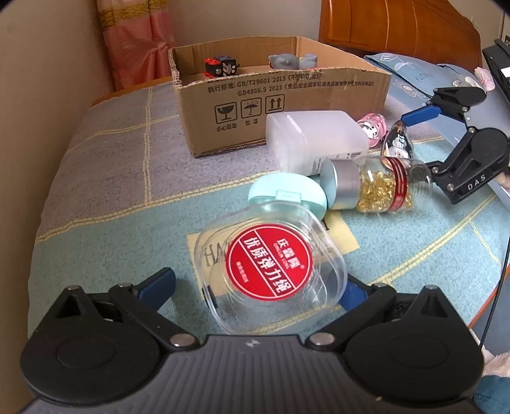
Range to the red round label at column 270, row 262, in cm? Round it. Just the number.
12
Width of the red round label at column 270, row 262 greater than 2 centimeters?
yes
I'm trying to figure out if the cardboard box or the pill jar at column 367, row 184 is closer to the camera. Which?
pill jar
